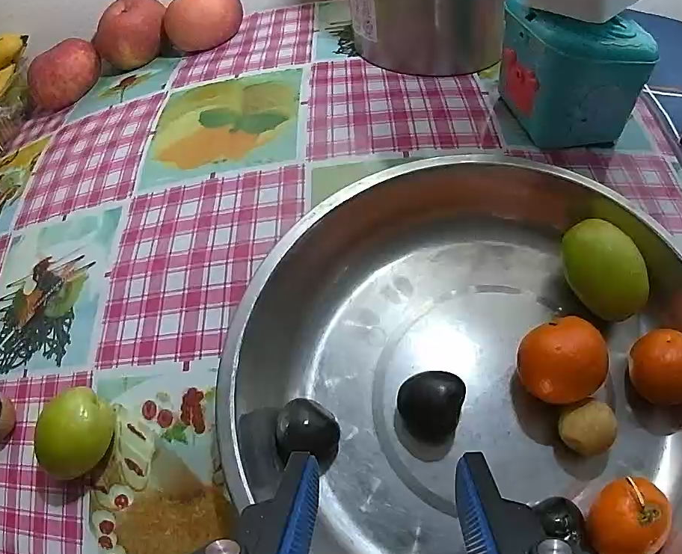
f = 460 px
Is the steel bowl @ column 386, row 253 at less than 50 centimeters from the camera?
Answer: Yes.
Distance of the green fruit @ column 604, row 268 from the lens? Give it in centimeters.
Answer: Roughly 18.0 centimeters.
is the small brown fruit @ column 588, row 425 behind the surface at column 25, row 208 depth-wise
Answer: No.
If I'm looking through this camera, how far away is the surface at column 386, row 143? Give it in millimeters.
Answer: Roughly 277 millimeters.
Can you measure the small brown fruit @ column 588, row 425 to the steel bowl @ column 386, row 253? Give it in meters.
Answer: Roughly 0.125 meters.
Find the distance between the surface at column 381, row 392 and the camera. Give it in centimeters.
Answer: Roughly 19.8 centimeters.
